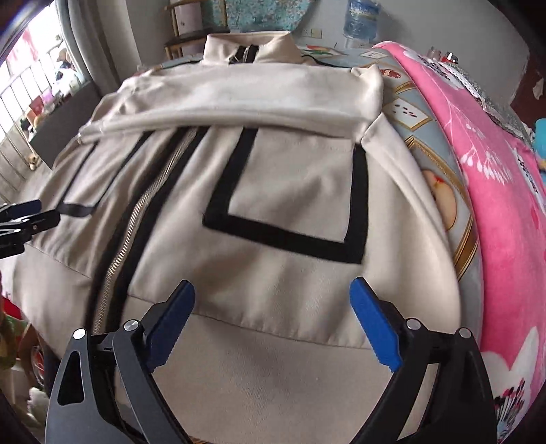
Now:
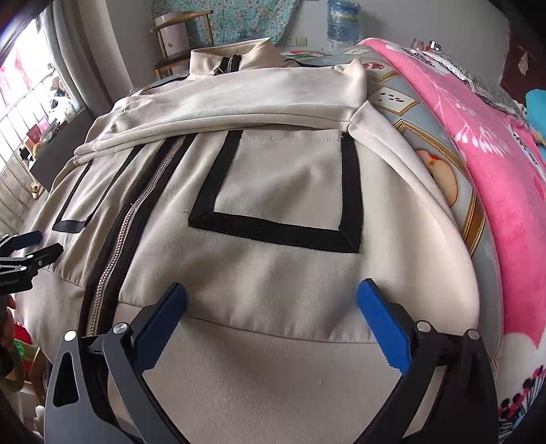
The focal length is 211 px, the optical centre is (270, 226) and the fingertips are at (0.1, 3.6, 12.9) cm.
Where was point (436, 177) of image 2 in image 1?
[438, 200]
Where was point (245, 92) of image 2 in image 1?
[262, 88]
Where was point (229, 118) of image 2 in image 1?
[245, 116]
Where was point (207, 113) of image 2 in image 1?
[223, 107]
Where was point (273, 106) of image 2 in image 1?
[290, 109]
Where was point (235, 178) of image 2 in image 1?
[249, 181]
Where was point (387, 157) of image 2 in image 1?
[395, 175]
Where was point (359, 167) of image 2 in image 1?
[368, 182]
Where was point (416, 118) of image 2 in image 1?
[427, 136]
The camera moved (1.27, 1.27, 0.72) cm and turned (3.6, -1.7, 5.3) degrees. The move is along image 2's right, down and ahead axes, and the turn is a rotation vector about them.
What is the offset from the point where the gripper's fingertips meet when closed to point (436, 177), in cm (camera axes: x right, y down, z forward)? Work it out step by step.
In image 1: (438, 200)
Lens distortion: large, but it mostly cancels out here
With the camera's turn undone = (438, 200) rotated by (-3.6, 1.7, -5.3) degrees = (444, 197)
Shift in y = 197 - 177 = 20 px
Pixels from centre = 197 - 226 = -29 px
Depth = (focal length * move down - pixels from centre * move ahead) / shift = (211 * 1.27 - (-29) * 0.72) / 20 = (267.97 - (-20.88)) / 20 = 288.85 / 20 = 14.4 cm
Right of the camera ≈ 15.2 cm
Down from the camera ≈ -4.4 cm
From the fingertips = (right, down, depth) - fingertips = (15.2, -4.4, 14.4) - (0.1, 3.6, 12.9) = (15.1, -8.0, 1.5) cm
Would closing now pinch that exact spot? no
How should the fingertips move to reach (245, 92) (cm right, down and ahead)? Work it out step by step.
In image 1: (262, 88)
Lens distortion: large, but it mostly cancels out here
With the camera's turn undone = (262, 88) rotated by (-3.6, 1.7, -5.3) degrees = (257, 107)
Shift in y = 107 - 92 = 15 px
Pixels from centre = 107 - 226 = -119 px
Depth = (focal length * move down - pixels from centre * move ahead) / shift = (211 * 1.27 - (-119) * 0.72) / 15 = (267.97 - (-85.68)) / 15 = 353.65 / 15 = 23.6 cm
Right of the camera ≈ -3.2 cm
Down from the camera ≈ -17.7 cm
From the fingertips = (right, down, depth) - fingertips = (-3.2, -17.7, 23.6) - (0.1, 3.6, 12.9) = (-3.3, -21.3, 10.7) cm
Would closing now pinch that exact spot? no
